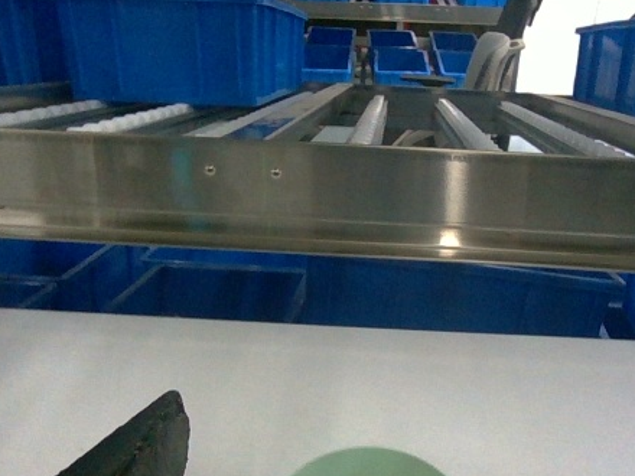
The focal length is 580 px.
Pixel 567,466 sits 39 centimetres from the camera.
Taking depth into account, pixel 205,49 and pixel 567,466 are 82 centimetres apart.
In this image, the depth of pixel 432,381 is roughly 49 centimetres.
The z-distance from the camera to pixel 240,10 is 94 centimetres.
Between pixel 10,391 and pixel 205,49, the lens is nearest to pixel 10,391.
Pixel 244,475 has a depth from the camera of 40 centimetres.
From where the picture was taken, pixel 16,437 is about 45 centimetres away.
